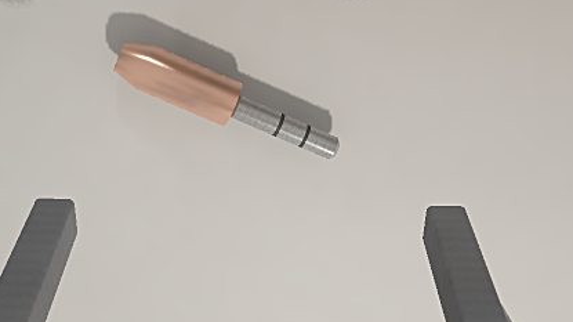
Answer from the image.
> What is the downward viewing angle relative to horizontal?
72 deg
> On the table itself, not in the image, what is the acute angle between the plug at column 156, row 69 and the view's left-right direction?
25 deg
